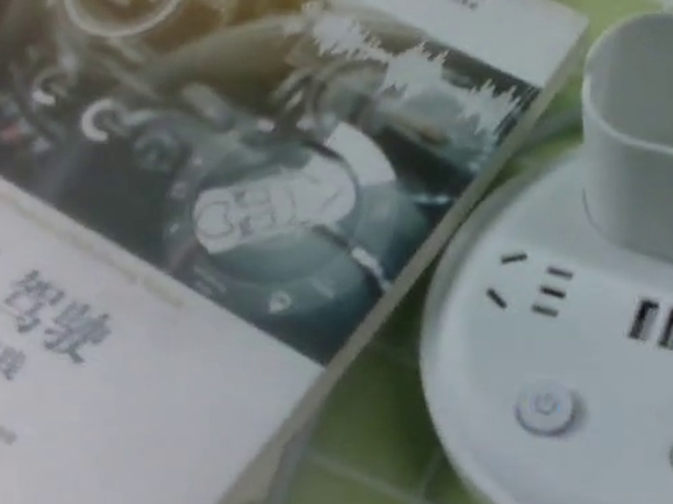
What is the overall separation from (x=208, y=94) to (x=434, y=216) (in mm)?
83

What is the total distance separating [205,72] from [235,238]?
0.061 m

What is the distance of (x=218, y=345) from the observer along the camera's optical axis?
34.8 centimetres

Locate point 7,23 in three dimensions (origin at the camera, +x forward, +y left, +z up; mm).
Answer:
(417, 101, 71)

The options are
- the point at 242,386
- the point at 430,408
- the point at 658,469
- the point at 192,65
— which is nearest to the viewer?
the point at 658,469

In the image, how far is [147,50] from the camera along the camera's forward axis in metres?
0.403

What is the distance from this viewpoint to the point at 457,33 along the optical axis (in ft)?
1.263

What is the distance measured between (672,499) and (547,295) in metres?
0.068

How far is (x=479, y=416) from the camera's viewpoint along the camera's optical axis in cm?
33.3

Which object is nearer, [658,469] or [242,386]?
[658,469]

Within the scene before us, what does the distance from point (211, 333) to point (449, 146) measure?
3.43 inches

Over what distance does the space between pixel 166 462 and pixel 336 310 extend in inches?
2.36

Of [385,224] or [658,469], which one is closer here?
[658,469]

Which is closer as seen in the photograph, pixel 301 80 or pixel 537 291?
pixel 537 291

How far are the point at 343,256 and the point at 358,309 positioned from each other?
0.058ft

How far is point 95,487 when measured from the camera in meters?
0.333

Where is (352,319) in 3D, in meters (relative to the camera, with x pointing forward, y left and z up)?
(0.344, -0.004, -0.019)

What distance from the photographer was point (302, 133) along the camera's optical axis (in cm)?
37.7

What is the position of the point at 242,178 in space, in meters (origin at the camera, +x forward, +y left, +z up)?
(0.373, 0.027, 0.021)

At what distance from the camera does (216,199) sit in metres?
0.372

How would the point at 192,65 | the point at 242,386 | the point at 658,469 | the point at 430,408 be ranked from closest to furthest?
the point at 658,469 → the point at 242,386 → the point at 430,408 → the point at 192,65

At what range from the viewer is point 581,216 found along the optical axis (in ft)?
1.165

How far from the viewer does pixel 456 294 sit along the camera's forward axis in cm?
35.2
